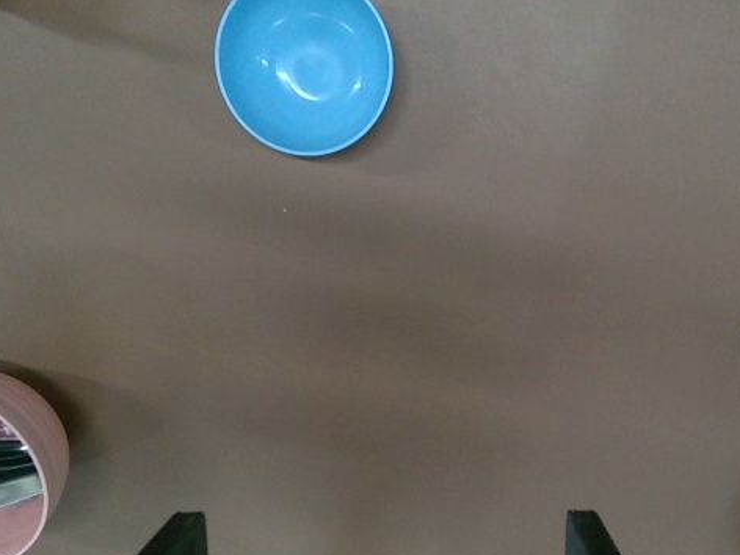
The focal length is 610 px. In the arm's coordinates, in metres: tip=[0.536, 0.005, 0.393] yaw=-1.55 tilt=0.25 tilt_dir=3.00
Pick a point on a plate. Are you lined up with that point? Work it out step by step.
Plate: at (304, 52)
Going straight down, the gripper lands at: (432, 216)
Offset right in the picture ~ -0.098 m
Offset up in the picture ~ 0.137 m
Picture right, in the arm's axes = (cos(yaw), sin(yaw)) = (cos(-1.55), sin(-1.55)) = (0.021, -1.000)
Picture up, in the arm's axes = (-sin(yaw), cos(yaw)) = (1.000, 0.021)
Move = offset right * picture right + offset up * picture up = -0.098 * (0.021, -1.000) + 0.137 * (1.000, 0.021) = (0.135, 0.101) m
New position = tip + move = (0.536, 0.005) + (0.135, 0.101) = (0.671, 0.106) m
Distance to move = sqrt(0.135**2 + 0.101**2) = 0.169 m
Lined up (within 0.02 m)? 0.169 >= 0.02, so no
